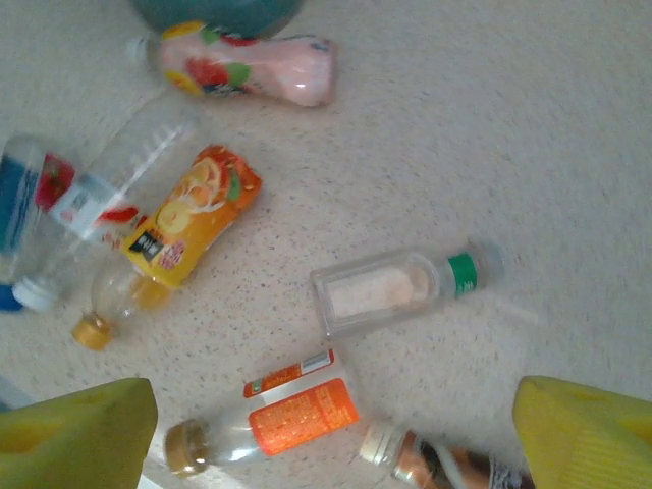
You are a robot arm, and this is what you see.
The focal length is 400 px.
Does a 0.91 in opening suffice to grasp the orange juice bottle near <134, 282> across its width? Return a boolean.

false

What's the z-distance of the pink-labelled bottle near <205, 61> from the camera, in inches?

14.7 in

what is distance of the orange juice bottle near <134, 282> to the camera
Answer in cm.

32.6 cm

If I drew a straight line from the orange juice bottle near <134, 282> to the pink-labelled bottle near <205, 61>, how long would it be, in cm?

21.5 cm

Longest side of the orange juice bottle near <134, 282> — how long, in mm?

202 mm

